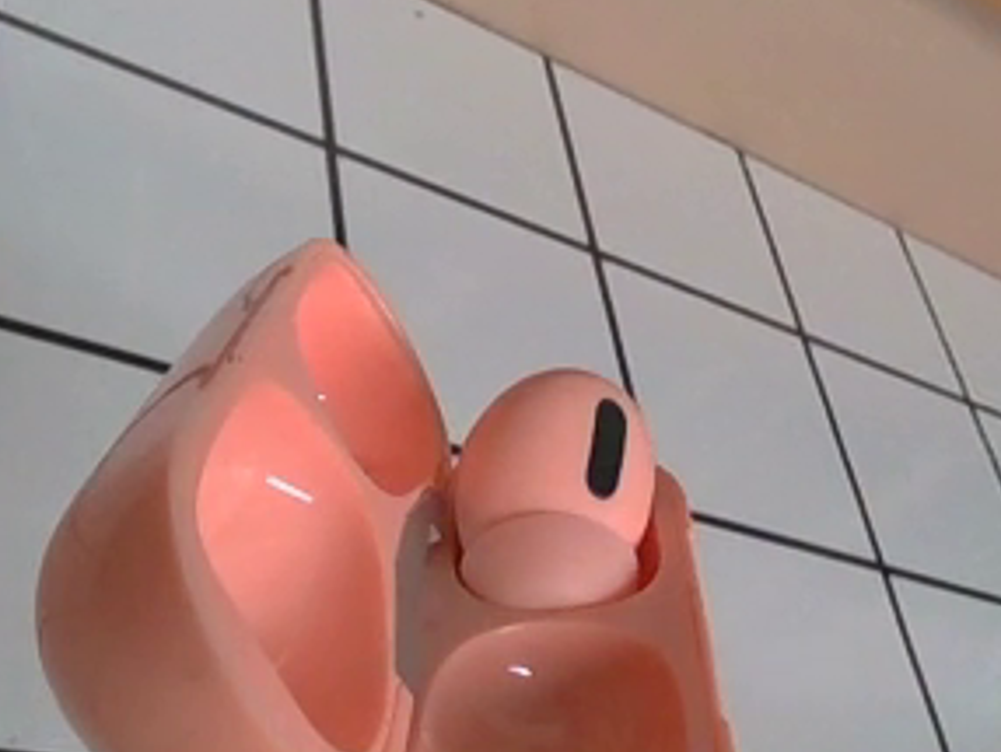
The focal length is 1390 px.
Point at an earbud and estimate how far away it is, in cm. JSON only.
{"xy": [554, 480], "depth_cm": 9.7}
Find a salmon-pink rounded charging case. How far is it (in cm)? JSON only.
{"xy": [334, 690], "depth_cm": 7.6}
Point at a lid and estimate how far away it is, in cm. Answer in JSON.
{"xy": [288, 610], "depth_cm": 7.8}
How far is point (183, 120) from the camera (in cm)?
37.2
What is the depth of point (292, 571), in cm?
8.0
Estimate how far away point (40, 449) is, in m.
0.287
